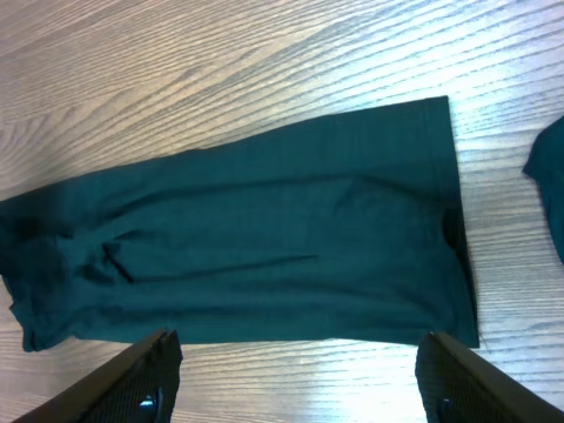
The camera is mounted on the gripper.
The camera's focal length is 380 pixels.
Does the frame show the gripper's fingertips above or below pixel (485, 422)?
above
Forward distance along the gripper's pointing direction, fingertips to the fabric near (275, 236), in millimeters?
273 mm
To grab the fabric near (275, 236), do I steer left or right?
left
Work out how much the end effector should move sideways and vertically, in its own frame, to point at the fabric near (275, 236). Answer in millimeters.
left by 24 mm; down by 117 mm
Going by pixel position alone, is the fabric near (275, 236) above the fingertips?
yes
